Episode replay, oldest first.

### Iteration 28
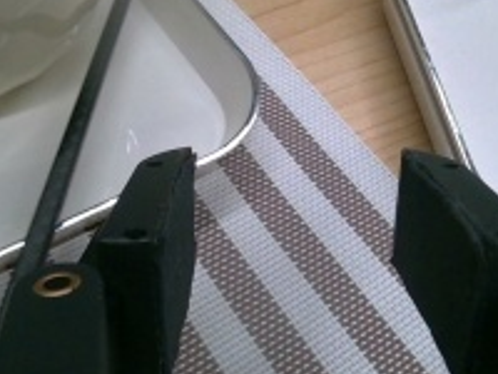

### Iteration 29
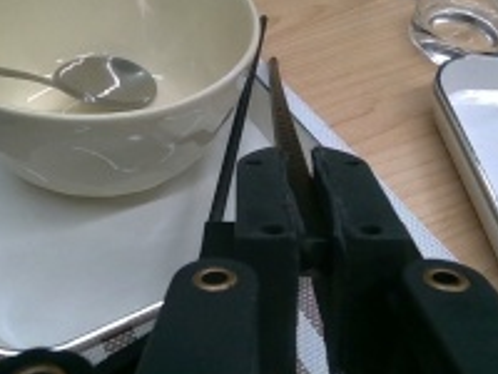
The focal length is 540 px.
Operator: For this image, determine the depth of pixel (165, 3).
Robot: 24.6cm
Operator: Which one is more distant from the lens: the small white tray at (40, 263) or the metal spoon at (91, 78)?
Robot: the metal spoon
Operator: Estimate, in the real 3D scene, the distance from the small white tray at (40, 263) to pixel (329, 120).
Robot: 15.2cm
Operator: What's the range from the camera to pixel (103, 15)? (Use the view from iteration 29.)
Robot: 24.8cm
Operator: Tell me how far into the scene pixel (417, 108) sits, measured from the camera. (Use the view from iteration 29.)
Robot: 28.9cm
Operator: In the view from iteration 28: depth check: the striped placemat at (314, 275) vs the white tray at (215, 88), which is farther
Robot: the white tray
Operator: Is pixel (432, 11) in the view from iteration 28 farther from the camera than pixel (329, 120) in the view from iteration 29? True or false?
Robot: false
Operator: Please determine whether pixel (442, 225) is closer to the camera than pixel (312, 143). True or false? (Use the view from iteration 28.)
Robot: true
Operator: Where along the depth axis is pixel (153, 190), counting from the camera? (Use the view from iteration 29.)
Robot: 23.0cm
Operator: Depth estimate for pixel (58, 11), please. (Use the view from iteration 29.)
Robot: 23.9cm
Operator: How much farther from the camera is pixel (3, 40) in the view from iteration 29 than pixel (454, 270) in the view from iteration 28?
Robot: 14.8cm
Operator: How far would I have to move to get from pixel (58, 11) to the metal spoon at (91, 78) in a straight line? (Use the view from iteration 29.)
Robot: 3.5cm
